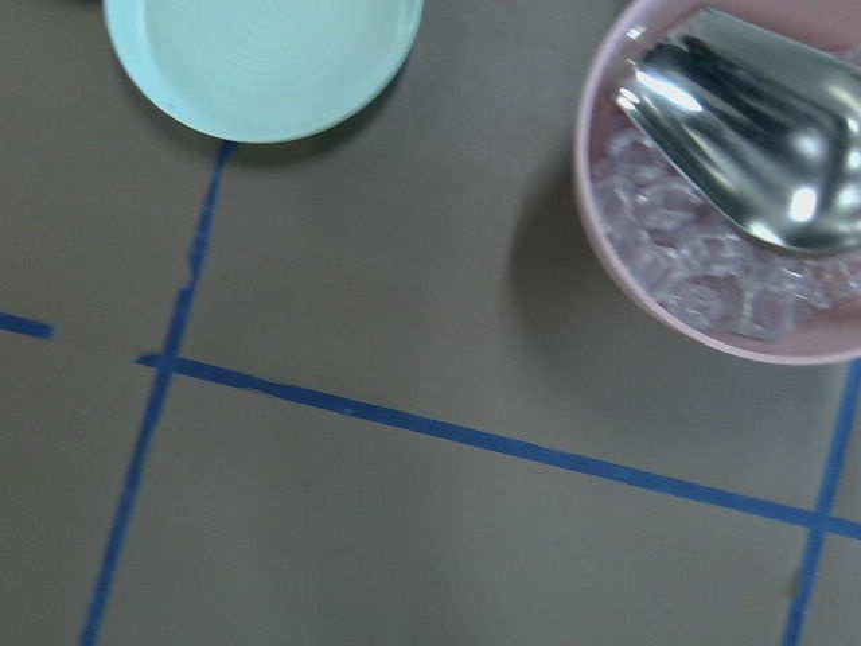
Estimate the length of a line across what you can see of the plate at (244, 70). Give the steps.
Actual size ≈ 16.0 cm
Edges: (127, 71), (397, 71)
Apparent size = 397 − 127 = 270 px
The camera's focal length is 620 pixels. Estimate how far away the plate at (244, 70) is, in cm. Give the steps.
Depth = focal length × actual size / apparent size = 620 × 16.0 / 270 = 36.7 cm
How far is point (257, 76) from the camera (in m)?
0.379
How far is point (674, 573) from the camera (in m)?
0.372
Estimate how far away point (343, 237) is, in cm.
37.9
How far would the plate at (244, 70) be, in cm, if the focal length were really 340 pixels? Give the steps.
Depth = focal length × actual size / apparent size = 340 × 16.0 / 270 = 20.1 cm
